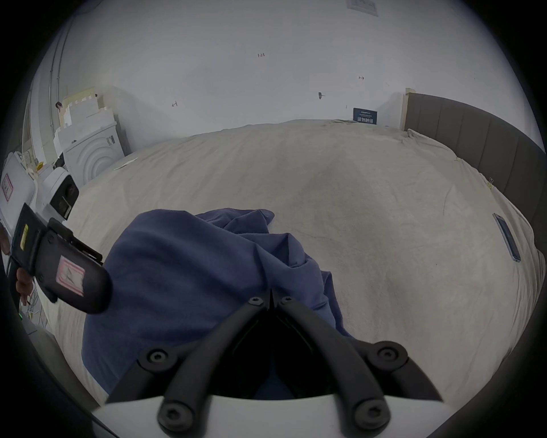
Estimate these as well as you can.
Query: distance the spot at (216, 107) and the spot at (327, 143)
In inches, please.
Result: Just about 33 inches.
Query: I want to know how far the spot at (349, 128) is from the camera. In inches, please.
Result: 25 inches.
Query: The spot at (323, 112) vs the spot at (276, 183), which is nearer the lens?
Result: The nearer one is the spot at (276, 183).
